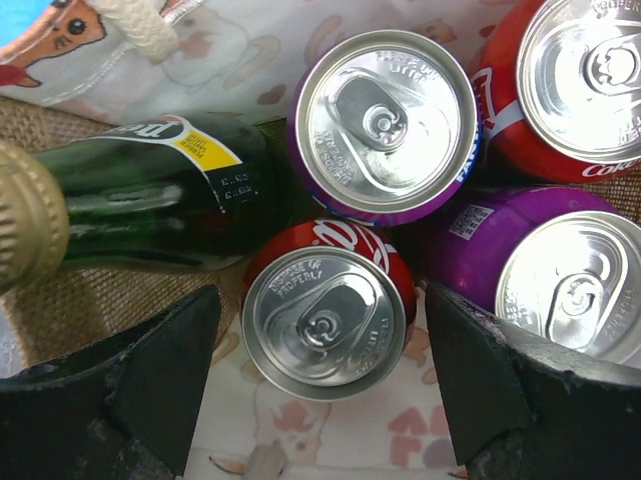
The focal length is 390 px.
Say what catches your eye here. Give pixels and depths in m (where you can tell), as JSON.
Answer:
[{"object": "purple can", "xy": [384, 125], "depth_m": 0.119}, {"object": "green glass bottle", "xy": [150, 195]}, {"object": "red cola can", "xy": [326, 318], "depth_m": 0.129}]

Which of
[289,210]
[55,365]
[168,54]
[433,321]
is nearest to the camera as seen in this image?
[55,365]

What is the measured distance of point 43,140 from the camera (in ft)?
0.37

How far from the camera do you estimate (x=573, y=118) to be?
0.370 feet

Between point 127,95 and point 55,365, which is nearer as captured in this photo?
point 55,365

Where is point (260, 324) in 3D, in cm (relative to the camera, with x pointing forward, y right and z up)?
(13.5, -2.3, -2.9)

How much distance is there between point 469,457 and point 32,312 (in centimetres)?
11.7

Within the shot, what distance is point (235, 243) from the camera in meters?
0.14

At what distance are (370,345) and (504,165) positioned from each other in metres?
0.08

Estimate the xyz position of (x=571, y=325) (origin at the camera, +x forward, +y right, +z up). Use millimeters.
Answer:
(121, 77, -27)

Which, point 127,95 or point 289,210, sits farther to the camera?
point 289,210

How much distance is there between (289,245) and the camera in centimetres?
13.5

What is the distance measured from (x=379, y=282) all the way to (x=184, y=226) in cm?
6.3

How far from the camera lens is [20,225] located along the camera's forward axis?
2.42 inches

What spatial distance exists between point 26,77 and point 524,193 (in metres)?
0.14

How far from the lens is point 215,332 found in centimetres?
14.1

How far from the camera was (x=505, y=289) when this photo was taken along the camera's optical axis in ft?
0.38

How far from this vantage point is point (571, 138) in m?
0.11
